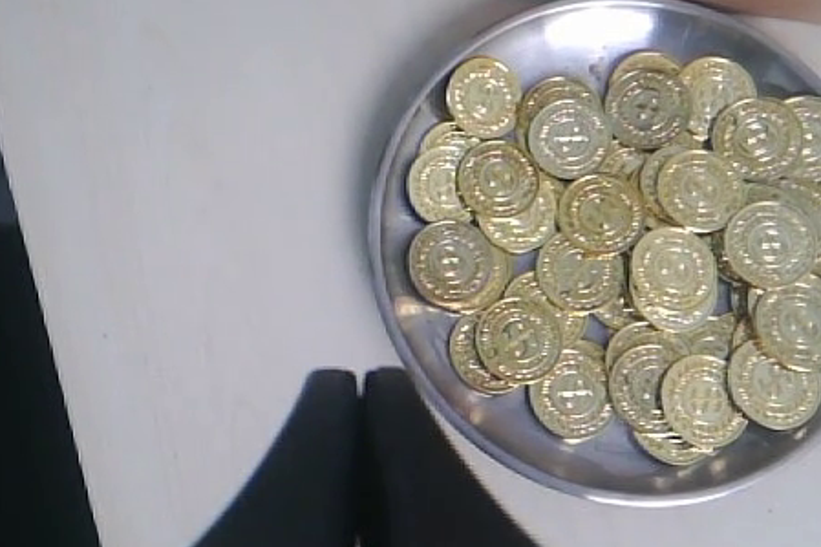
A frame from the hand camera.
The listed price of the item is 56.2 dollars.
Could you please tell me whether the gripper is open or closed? The gripper is closed or very nearly closed, with only a thin gap between its jaws.
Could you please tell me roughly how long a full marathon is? About 42.2 kilometres
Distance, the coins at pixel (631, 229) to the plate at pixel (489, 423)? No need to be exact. Around 4 inches
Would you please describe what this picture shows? A shiny round metal dish full of gold-coloured coins sits on a pale surface, with a dark gripper at the bottom edge.
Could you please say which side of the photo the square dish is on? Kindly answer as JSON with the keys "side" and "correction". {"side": "right", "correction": "The dish is round, not square."}
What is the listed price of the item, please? 56.2 dollars
